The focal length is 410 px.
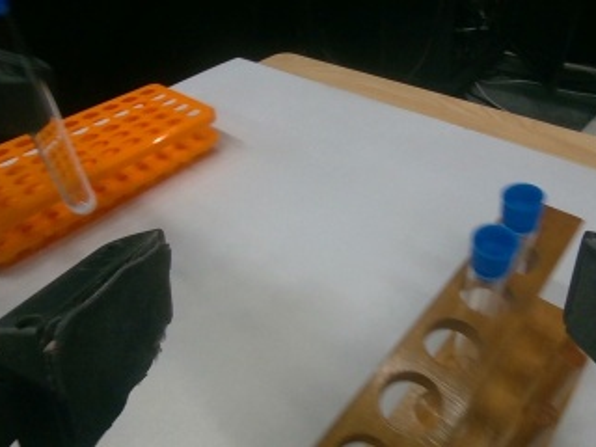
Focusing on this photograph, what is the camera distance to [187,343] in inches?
10.79

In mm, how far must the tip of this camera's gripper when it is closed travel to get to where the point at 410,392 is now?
143

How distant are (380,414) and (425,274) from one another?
16.5cm

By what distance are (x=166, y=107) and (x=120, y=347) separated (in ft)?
1.35

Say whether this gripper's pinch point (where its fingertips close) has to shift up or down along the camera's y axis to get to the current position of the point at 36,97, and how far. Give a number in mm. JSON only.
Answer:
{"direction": "up", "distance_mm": 58}

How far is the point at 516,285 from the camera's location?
0.568ft

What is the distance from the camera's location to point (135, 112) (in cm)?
43.7

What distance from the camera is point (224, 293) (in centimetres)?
30.2

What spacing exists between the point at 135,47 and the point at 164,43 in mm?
99

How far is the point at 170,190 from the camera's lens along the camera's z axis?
406 mm

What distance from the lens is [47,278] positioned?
33.6cm

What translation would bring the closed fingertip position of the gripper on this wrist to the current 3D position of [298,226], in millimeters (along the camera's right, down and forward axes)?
(-15, -4, 234)

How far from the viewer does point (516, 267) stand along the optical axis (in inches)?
6.95

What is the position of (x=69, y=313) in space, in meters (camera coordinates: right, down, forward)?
(-0.033, 0.013, 0.061)

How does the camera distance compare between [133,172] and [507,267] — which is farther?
[133,172]

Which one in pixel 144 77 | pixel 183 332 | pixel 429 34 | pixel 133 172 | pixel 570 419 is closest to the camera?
pixel 570 419

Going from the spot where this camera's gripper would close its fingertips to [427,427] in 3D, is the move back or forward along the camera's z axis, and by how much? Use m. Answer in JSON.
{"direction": "forward", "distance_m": 0.025}

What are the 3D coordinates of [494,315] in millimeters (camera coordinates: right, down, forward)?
(82, 39, 164)

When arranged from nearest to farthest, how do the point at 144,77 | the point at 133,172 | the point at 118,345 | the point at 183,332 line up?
the point at 118,345 → the point at 183,332 → the point at 133,172 → the point at 144,77

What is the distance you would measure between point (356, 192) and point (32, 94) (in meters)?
0.26

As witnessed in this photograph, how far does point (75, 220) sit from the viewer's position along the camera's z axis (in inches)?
14.55

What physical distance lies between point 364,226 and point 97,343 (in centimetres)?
28.4

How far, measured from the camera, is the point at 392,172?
38.6 cm

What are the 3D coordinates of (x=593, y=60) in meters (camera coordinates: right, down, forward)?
(1.355, -0.749, 1.754)

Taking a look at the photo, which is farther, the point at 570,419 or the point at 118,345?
the point at 570,419

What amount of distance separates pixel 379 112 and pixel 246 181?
0.18 m

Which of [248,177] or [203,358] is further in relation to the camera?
[248,177]
